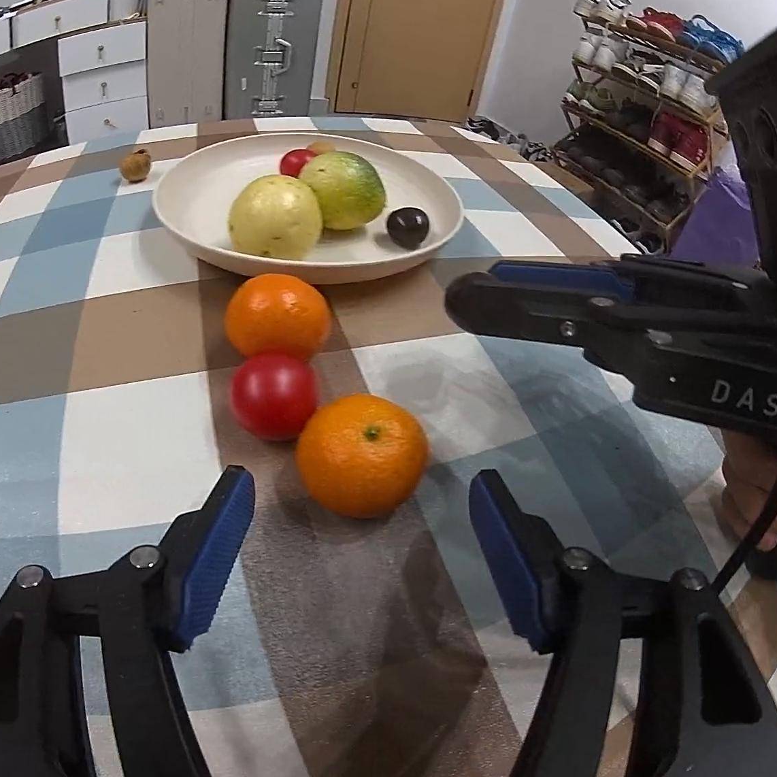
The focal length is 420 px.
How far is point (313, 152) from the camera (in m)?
0.274
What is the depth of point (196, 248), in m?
0.189
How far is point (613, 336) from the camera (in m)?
0.103
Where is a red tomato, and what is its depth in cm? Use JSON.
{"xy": [275, 391], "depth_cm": 13.5}
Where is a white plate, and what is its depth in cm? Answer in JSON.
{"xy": [196, 192], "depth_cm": 25.9}
